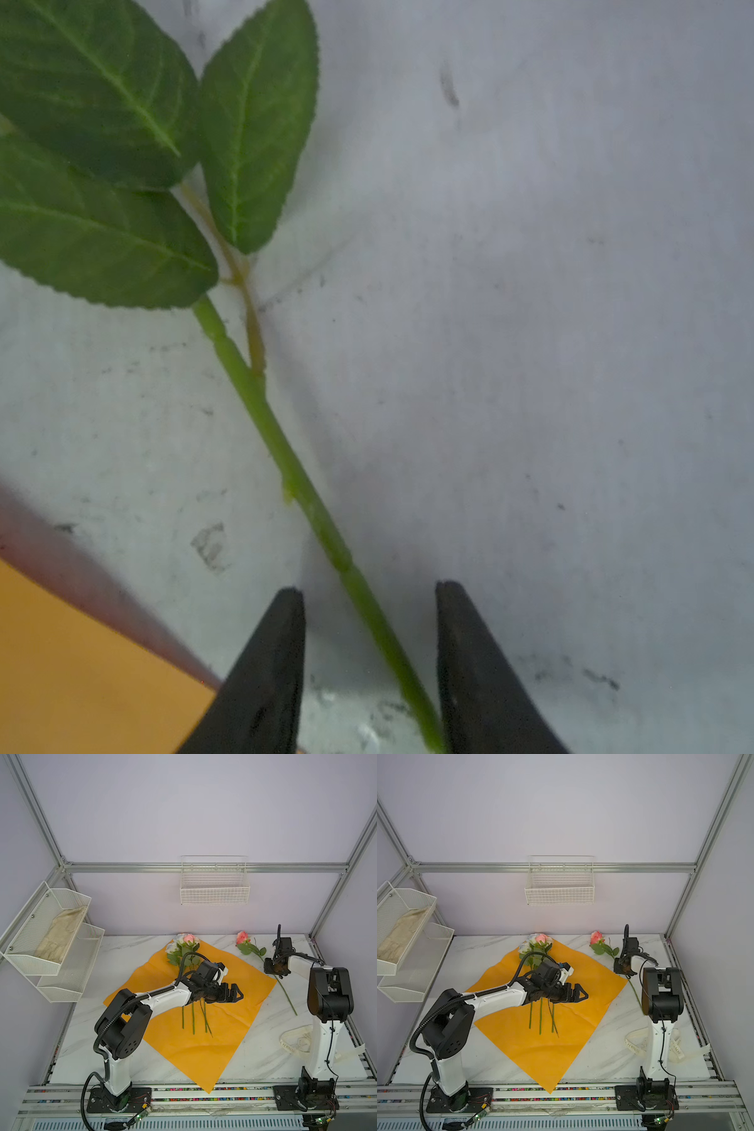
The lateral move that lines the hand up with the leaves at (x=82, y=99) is 0.06 m to the left.
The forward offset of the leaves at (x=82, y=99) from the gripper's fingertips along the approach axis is 0.05 m.
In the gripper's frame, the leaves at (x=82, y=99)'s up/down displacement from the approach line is 0.09 m up.
